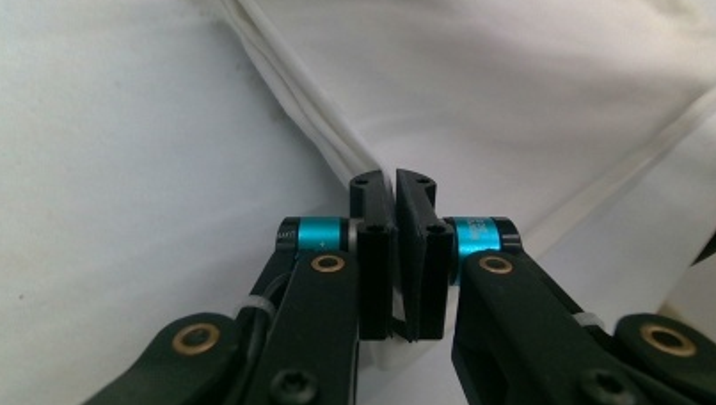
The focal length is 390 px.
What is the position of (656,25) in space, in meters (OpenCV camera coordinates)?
(0.233, -0.138, 0.300)

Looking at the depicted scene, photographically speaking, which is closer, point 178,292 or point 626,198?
point 178,292

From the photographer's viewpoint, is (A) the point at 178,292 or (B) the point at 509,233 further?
(A) the point at 178,292

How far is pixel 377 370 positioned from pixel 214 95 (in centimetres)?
11.0

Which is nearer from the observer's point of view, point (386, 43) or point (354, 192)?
point (354, 192)

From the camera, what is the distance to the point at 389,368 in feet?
0.362

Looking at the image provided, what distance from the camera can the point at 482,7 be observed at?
8.98 inches

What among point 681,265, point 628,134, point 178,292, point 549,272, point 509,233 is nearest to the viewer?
point 509,233

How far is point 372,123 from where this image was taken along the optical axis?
158mm

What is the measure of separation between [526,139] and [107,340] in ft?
0.596

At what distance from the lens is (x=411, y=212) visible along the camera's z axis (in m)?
0.089

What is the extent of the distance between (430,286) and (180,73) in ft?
0.395

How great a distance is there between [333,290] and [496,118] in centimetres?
15.0

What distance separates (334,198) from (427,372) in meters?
0.060

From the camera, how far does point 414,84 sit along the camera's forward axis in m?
0.178

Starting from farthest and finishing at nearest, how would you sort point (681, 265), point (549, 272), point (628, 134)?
point (628, 134) > point (681, 265) > point (549, 272)

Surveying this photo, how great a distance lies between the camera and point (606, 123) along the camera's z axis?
0.212m

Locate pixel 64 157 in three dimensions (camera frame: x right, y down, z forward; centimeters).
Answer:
(-8.8, -1.4, 11.5)

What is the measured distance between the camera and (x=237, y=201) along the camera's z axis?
0.125 meters

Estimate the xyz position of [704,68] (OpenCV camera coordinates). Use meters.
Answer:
(0.256, -0.099, 0.284)

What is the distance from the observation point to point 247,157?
13.4 centimetres

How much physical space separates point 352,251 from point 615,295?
0.421 ft

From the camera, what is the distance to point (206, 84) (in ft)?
0.470
